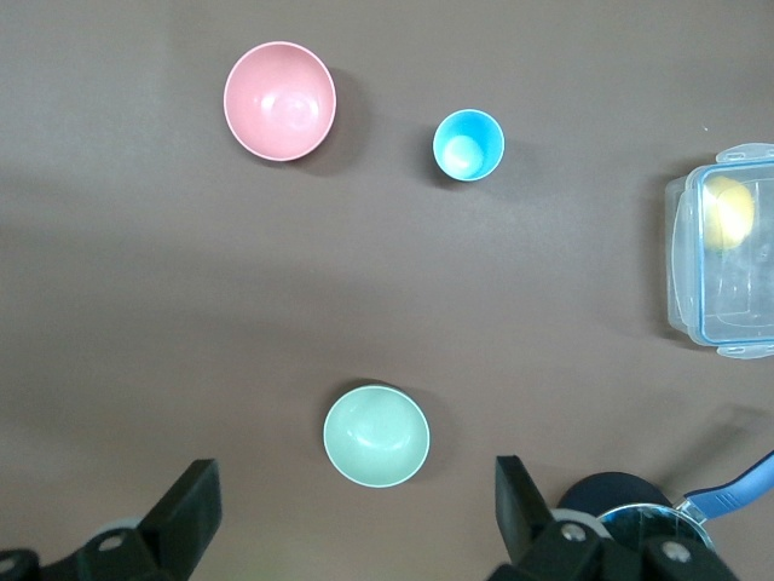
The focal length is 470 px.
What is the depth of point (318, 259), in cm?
61.5
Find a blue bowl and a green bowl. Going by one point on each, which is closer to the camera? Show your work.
Blue bowl: pixel (468, 142), depth ≈ 57.0 cm
Green bowl: pixel (377, 430), depth ≈ 63.3 cm
Compare the depths: 57.0 < 63.3
Answer: blue bowl
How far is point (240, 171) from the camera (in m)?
0.61
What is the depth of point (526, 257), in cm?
59.3
